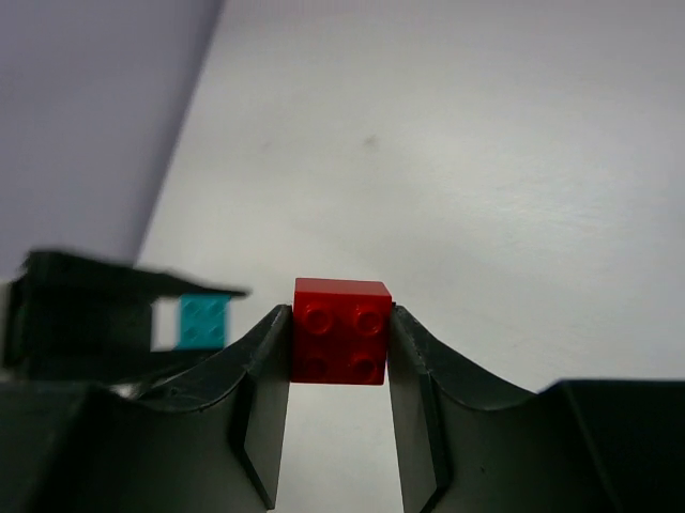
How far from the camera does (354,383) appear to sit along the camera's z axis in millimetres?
136

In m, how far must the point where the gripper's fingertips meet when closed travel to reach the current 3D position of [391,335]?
0.03

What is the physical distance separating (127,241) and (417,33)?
2.195ft

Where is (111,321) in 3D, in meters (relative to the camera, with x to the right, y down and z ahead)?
(-0.148, 0.043, 0.273)

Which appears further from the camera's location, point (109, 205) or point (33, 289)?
point (109, 205)

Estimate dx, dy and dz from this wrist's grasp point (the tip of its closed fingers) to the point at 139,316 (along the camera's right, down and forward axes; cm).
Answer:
(-14.0, 2.3, 14.7)

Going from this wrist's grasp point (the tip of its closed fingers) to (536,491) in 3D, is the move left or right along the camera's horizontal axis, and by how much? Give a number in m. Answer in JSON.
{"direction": "right", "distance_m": 0.019}

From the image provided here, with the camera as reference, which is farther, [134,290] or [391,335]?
[134,290]

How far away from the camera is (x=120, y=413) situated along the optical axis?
0.136 ft

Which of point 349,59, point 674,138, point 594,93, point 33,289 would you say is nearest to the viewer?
point 33,289

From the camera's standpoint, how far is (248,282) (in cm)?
57.2

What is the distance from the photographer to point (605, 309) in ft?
1.00

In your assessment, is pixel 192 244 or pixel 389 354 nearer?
pixel 389 354

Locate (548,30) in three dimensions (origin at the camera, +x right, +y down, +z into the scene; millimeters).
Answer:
(188, -201, 373)

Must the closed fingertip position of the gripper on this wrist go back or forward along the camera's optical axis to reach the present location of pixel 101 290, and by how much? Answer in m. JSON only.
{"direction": "forward", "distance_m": 0.095}

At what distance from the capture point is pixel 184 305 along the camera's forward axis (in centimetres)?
26.7

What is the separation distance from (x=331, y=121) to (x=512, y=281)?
304 mm

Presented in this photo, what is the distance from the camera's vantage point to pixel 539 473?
0.04 meters

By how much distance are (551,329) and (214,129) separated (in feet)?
1.99

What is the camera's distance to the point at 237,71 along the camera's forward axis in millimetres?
705

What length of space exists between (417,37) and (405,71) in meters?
0.04

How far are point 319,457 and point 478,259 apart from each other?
0.26 meters

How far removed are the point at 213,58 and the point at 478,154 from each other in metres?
0.59

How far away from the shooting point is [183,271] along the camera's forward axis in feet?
2.26

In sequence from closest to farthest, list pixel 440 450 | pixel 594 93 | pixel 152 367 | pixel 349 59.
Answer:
pixel 440 450, pixel 152 367, pixel 594 93, pixel 349 59

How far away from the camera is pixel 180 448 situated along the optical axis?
0.05 metres

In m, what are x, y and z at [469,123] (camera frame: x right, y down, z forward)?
(0.126, -0.127, 0.406)
